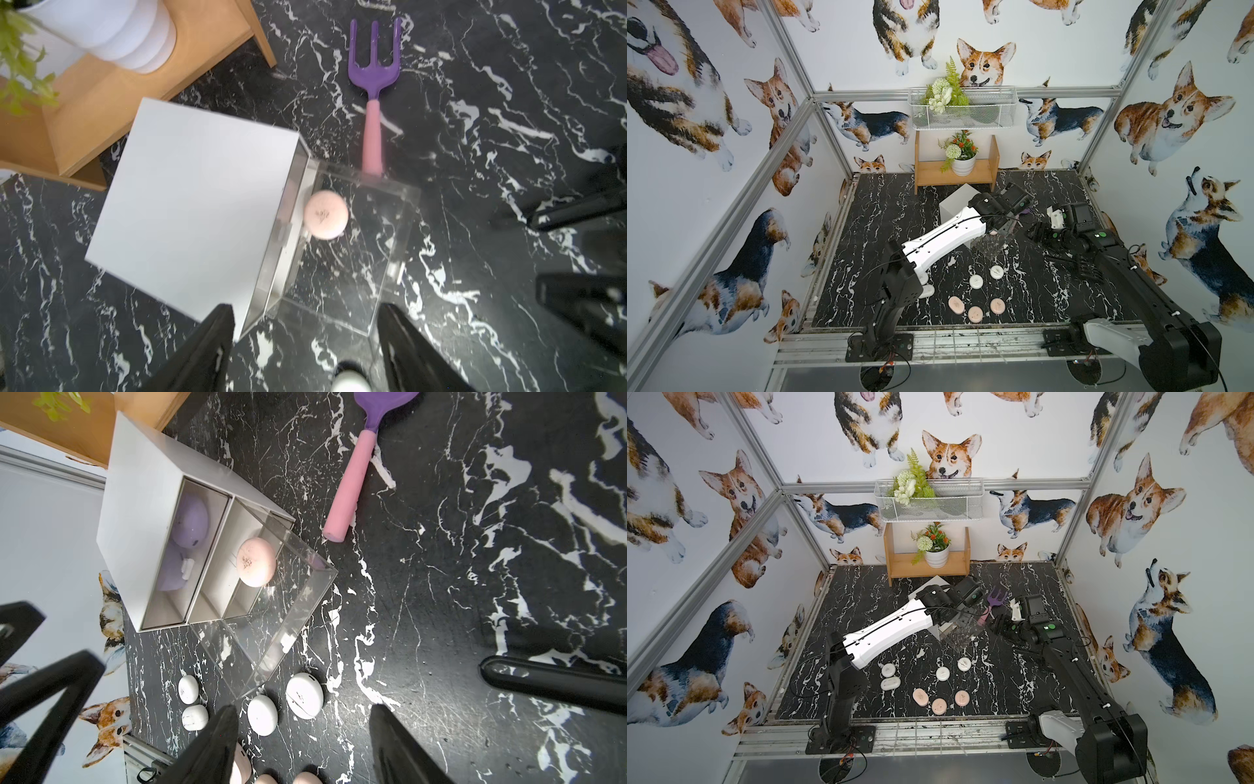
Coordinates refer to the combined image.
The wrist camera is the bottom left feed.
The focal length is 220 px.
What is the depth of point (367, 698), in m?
0.238
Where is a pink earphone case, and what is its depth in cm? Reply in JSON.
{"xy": [256, 561], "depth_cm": 23.1}
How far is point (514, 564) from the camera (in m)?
0.170
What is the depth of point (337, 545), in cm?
25.4
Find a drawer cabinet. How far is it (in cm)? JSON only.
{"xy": [135, 503], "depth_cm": 22.7}
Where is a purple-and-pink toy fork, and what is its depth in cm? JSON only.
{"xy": [350, 486], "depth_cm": 22.5}
